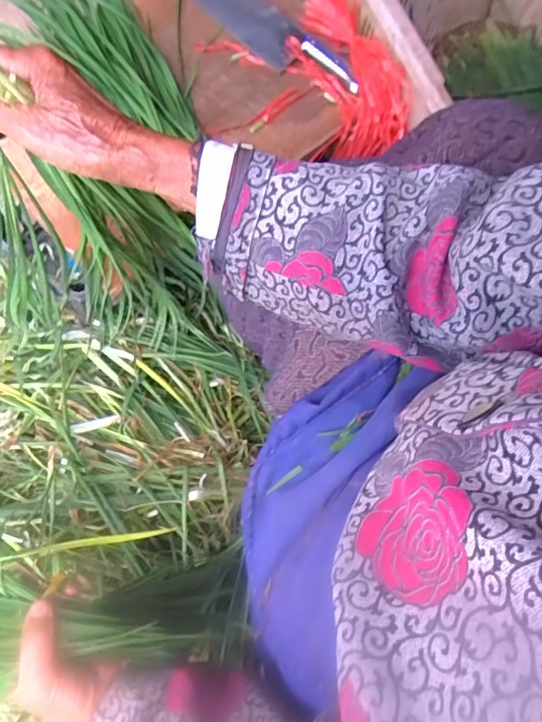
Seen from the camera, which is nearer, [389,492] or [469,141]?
[389,492]

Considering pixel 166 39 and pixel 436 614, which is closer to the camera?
pixel 436 614

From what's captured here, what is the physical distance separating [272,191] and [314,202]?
3.1 cm

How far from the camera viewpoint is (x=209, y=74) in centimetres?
75.3

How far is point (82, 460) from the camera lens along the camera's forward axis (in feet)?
1.958

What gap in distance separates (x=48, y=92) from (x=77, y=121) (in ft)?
0.081

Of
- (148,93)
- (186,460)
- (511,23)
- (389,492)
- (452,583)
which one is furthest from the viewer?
(511,23)

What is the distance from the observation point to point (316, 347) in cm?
43.0

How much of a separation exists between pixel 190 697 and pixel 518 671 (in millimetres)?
280

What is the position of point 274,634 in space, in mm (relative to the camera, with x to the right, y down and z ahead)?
(3, 219, 363)

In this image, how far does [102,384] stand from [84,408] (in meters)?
0.051

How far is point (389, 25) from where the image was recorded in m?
0.736

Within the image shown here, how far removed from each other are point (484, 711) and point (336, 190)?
0.317 metres

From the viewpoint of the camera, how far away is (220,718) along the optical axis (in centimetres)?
33.7

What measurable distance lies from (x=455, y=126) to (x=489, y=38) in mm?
783

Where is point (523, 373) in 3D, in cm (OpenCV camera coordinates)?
(13.5, 0.9, 27.3)

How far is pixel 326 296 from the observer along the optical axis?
1.223ft

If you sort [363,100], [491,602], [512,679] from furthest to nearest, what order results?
[363,100] > [491,602] > [512,679]

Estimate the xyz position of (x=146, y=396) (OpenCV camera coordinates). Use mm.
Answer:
(-172, 53, 660)

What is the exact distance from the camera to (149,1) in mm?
786

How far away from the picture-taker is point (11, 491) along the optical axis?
609mm

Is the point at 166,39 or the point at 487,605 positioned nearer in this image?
the point at 487,605

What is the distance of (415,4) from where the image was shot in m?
0.982
